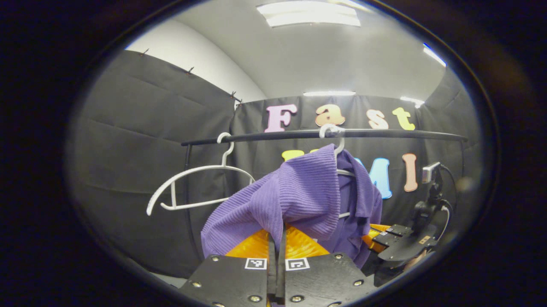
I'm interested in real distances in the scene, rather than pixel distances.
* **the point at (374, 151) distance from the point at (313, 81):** 222 centimeters.
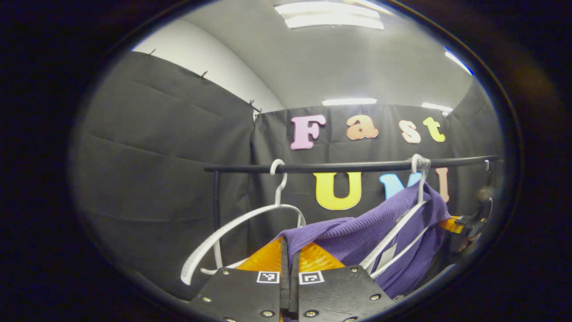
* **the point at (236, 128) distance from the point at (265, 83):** 168 centimeters.
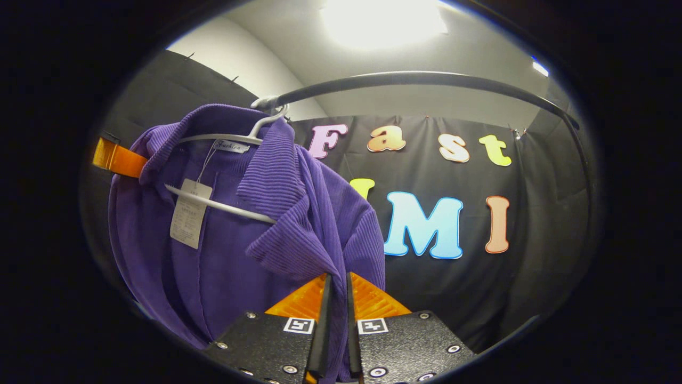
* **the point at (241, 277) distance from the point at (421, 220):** 70 centimeters.
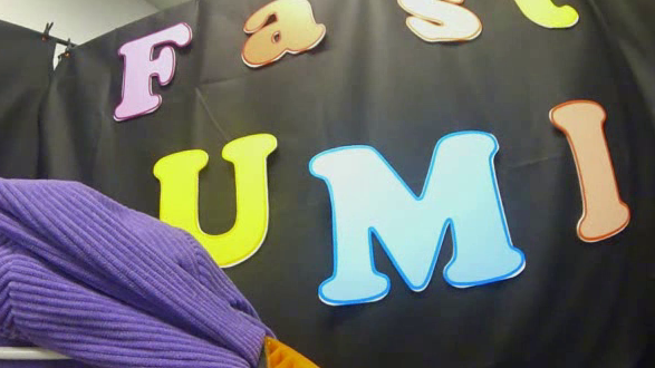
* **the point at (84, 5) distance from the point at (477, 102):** 214 centimeters.
